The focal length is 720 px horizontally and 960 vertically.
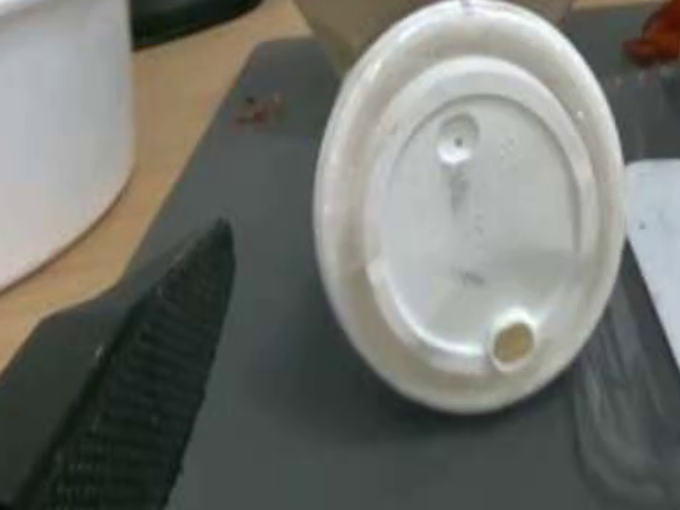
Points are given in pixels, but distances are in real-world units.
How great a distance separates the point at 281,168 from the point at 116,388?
278 millimetres

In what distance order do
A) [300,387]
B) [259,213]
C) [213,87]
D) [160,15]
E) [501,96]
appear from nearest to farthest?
[501,96]
[300,387]
[259,213]
[213,87]
[160,15]

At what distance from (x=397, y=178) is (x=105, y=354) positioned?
0.110m

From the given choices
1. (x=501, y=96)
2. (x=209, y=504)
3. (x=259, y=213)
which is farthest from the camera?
(x=259, y=213)

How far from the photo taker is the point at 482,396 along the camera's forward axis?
20.4cm

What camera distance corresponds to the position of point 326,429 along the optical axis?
8.83 inches

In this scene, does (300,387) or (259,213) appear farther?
(259,213)

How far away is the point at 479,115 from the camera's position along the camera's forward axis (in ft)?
0.617

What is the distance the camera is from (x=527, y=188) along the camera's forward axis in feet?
0.625

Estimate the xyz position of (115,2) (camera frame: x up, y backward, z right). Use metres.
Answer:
(0.085, -0.334, -0.099)

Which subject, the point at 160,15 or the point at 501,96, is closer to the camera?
the point at 501,96

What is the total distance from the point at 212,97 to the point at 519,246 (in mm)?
310

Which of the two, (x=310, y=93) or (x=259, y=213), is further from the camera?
(x=310, y=93)

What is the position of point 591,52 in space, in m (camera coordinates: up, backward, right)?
(0.093, -0.418, 0.155)

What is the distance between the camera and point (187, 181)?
1.229 feet

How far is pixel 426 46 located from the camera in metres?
0.191

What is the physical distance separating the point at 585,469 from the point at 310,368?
9.5cm

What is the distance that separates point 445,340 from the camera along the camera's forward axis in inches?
7.81

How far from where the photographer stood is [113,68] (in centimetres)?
34.2

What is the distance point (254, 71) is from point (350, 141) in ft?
0.986

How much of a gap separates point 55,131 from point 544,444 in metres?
0.221

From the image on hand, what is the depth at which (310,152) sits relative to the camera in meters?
0.376

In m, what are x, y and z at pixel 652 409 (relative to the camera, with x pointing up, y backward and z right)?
(-0.034, -0.197, 0.090)
